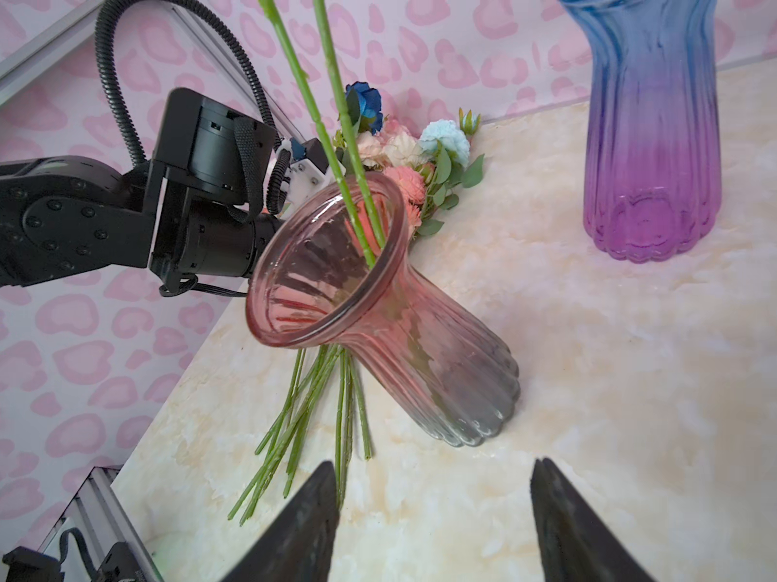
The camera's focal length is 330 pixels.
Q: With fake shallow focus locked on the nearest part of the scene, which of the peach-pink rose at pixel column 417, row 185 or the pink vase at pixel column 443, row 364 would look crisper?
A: the pink vase
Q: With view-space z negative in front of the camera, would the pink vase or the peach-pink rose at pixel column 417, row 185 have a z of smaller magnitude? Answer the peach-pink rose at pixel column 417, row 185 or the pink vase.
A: the pink vase
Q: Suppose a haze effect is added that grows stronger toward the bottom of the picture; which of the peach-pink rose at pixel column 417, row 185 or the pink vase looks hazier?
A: the pink vase
